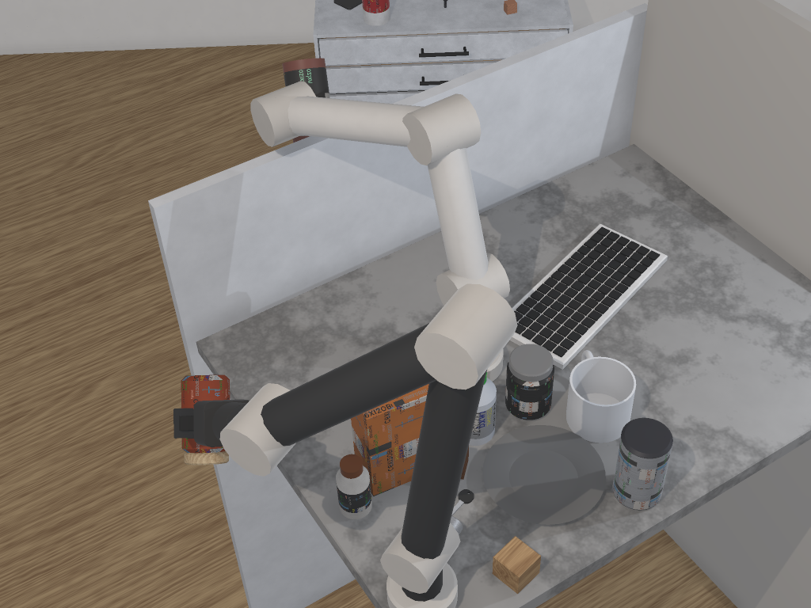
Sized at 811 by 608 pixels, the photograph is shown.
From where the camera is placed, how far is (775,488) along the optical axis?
2.167 metres

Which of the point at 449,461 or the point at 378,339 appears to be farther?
the point at 378,339

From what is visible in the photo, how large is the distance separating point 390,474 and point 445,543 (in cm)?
20.7

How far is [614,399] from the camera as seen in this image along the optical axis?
1.684 metres

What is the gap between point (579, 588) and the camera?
251.5 cm

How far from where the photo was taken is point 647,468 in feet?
4.862

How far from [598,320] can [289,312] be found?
0.484 m

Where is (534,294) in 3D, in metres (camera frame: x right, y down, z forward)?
(0.202, -0.014, 1.821)

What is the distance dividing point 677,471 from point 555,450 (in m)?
0.169

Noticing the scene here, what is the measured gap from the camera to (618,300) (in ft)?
5.942

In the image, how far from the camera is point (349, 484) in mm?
1507

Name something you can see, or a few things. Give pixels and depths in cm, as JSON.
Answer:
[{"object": "key", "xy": [463, 499], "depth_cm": 157.0}, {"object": "can", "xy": [642, 463], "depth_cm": 147.7}]

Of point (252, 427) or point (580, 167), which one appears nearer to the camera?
point (252, 427)

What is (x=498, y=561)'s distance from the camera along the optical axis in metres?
1.457

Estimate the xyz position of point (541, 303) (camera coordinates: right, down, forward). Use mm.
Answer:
(212, -1, 1807)

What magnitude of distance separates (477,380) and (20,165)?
2916mm

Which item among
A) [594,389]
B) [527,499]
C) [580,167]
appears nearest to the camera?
[527,499]

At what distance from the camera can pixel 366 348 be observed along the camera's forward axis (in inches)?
69.88
